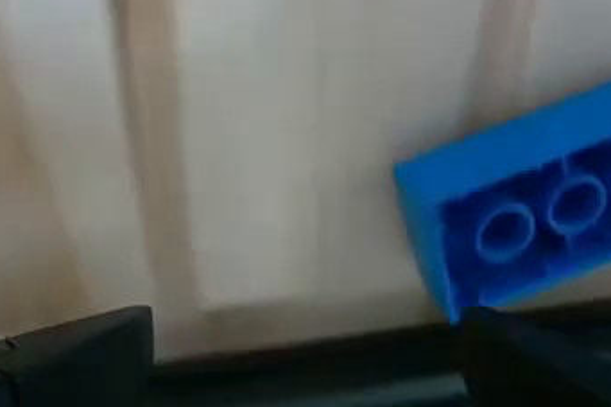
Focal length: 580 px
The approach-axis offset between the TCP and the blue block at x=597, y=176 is 21 millimetres.
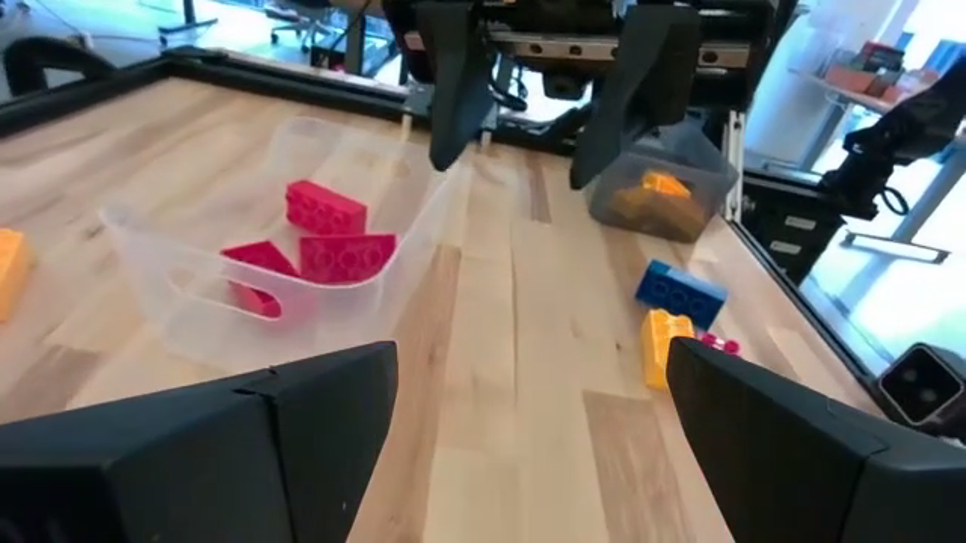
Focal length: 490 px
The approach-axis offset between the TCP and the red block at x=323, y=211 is 267 millimetres.
